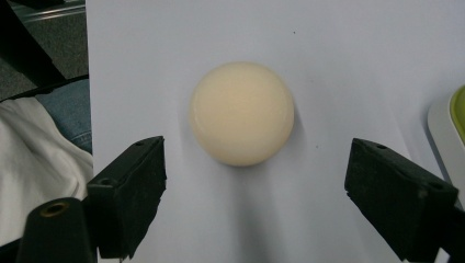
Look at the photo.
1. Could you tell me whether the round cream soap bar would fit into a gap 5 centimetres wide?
No.
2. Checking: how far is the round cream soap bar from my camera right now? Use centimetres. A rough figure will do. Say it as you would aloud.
Fourteen centimetres.
